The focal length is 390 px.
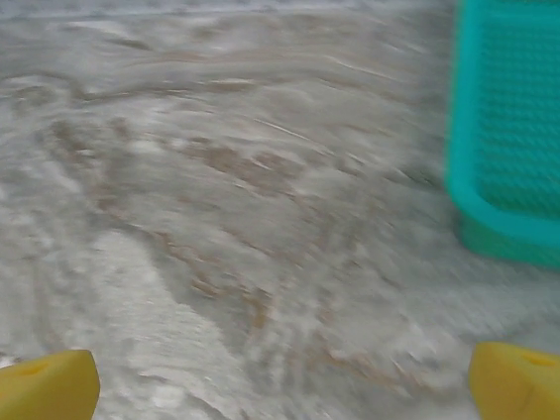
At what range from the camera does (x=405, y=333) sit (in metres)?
0.270

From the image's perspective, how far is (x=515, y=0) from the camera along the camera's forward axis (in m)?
0.397

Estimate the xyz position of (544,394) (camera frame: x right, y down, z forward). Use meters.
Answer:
(0.048, 0.034, 0.069)

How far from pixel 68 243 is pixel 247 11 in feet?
1.085

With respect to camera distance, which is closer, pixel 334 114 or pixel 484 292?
pixel 484 292

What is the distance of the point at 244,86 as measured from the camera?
0.405 metres

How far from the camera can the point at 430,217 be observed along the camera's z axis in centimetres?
31.1

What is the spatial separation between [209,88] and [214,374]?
0.282m

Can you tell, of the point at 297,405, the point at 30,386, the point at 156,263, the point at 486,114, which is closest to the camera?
the point at 30,386

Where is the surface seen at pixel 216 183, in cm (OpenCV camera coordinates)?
(-5.7, -2.3, 34.9)

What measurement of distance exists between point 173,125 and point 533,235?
320 millimetres

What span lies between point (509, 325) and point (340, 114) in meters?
0.227

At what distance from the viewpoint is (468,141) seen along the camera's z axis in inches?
8.55

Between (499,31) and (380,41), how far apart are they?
4.69 inches

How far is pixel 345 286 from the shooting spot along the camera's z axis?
0.291 metres

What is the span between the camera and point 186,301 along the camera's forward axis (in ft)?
0.976

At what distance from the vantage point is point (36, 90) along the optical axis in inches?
17.14

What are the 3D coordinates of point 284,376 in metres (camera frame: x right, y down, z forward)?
(0.003, 0.115, 0.264)

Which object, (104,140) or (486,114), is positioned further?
(104,140)

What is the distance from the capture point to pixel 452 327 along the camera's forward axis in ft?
0.881

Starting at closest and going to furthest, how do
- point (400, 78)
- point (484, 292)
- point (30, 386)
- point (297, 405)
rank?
point (30, 386)
point (297, 405)
point (484, 292)
point (400, 78)

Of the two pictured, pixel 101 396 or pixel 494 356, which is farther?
pixel 101 396

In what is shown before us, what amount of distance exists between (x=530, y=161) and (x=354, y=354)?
220 millimetres
